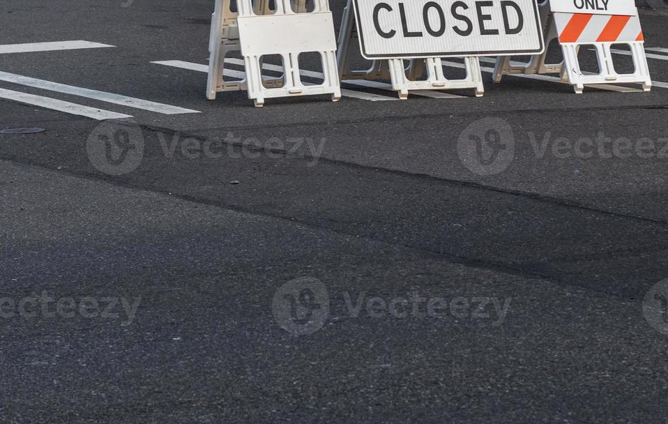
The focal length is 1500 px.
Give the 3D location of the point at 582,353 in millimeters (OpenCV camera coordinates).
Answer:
(871, 495, 5237)

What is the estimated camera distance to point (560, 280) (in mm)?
6105

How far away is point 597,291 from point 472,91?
5139 millimetres

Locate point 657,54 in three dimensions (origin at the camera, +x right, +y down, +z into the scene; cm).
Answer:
(284, -139, 1304)

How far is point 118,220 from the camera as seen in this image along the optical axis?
23.7ft

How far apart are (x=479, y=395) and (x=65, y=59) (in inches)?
332

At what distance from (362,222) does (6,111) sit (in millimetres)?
3969

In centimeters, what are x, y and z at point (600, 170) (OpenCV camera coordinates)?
(147, -23, 825)

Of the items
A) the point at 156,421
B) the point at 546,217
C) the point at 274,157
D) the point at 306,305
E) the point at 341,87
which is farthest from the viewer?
the point at 341,87

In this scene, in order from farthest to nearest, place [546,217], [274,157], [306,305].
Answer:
1. [274,157]
2. [546,217]
3. [306,305]

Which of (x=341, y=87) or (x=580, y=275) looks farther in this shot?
(x=341, y=87)

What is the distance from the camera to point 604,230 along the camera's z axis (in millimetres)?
6911

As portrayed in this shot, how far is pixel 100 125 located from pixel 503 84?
11.0 feet

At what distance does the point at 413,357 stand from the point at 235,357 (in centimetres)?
62

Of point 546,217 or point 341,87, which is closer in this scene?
point 546,217

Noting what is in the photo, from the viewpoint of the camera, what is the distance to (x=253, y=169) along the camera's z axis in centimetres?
834

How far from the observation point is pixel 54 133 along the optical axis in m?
9.42

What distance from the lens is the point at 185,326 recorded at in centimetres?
557

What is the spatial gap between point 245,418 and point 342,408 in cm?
31

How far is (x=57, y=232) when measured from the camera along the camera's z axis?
7.00 m

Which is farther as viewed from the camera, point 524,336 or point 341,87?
point 341,87

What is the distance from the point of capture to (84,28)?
14.6m

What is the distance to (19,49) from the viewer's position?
13162mm
